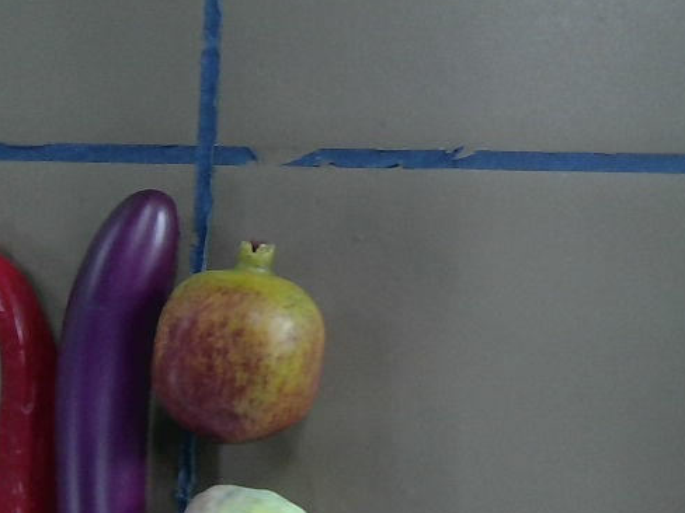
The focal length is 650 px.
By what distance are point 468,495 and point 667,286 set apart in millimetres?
142

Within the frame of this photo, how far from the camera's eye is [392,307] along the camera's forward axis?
0.325 metres

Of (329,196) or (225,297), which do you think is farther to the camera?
(329,196)

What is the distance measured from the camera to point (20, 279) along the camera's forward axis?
13.13 inches

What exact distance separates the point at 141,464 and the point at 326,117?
0.194 metres

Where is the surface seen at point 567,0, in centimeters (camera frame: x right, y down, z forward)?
(11.6, -13.2, 33.5)

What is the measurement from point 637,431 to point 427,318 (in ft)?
0.377

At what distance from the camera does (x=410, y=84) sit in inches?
13.33

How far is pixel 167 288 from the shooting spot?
32.0cm

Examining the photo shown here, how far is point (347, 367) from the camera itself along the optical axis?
1.059 feet

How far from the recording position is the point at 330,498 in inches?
12.39

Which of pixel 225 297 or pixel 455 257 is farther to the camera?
pixel 455 257

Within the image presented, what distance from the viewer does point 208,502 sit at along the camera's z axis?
0.268 metres

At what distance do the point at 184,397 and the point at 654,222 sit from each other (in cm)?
23.7

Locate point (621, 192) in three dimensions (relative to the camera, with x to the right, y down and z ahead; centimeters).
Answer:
(13.9, -3.2, 32.0)

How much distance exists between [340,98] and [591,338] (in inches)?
6.93

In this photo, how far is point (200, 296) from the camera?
0.264 m

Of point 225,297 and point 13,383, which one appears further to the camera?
point 13,383

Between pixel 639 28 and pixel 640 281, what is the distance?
13.0 centimetres

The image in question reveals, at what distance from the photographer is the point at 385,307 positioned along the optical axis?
1.066ft

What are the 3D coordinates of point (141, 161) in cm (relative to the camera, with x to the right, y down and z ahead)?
(-10.5, -5.0, 34.8)
